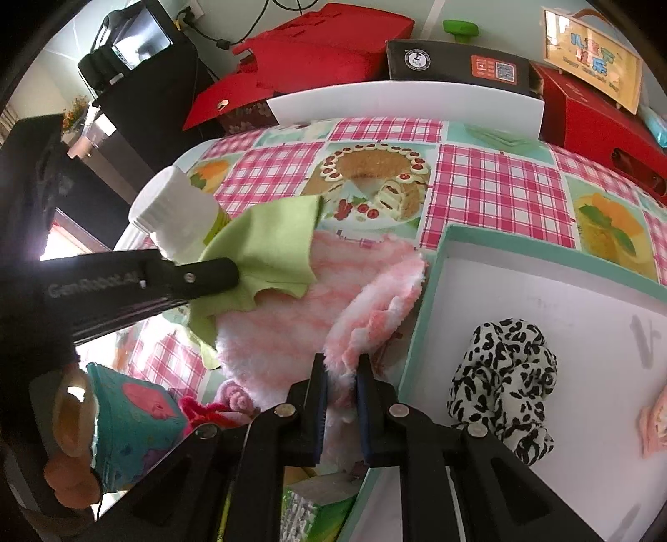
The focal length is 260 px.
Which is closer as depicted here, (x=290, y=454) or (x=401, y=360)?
(x=290, y=454)

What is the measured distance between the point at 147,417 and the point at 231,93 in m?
0.568

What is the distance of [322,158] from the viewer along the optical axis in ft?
0.776

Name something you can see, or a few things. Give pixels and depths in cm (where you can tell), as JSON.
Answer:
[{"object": "fluffy pink-and-white cloth", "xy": [284, 325], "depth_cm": 13.3}, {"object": "green cloth", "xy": [271, 238], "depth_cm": 13.2}, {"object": "black box", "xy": [455, 63]}, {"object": "leopard-print scrunchie", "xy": [505, 375], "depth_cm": 9.0}, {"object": "teal box", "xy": [134, 413], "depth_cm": 10.9}]

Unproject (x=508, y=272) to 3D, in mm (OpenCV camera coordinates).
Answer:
(107, -14, 136)

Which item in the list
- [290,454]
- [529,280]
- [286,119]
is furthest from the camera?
[286,119]

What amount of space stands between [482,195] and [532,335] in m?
0.120

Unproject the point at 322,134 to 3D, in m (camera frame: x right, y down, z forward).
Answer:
(-0.018, -0.187, 0.258)

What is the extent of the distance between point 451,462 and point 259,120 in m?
0.684

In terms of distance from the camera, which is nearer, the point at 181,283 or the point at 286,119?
the point at 181,283

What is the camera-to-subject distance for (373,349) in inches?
4.59

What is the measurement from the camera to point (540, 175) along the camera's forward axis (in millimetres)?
156

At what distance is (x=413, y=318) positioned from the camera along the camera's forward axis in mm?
146

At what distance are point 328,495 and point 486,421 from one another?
0.073 meters

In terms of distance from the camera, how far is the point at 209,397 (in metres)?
0.163

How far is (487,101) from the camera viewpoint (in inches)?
7.87

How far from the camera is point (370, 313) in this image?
0.118 meters

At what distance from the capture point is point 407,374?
11.3cm
